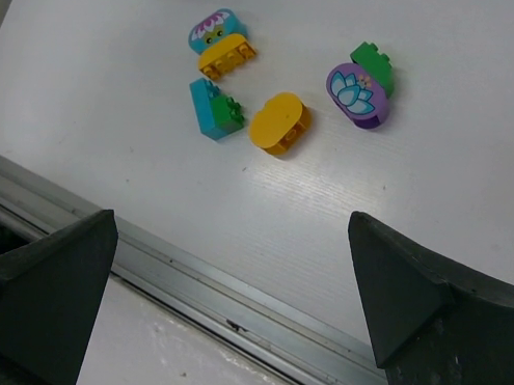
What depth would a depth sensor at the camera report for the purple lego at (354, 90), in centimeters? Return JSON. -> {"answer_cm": 37.4}
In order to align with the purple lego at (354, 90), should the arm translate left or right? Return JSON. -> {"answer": "right"}
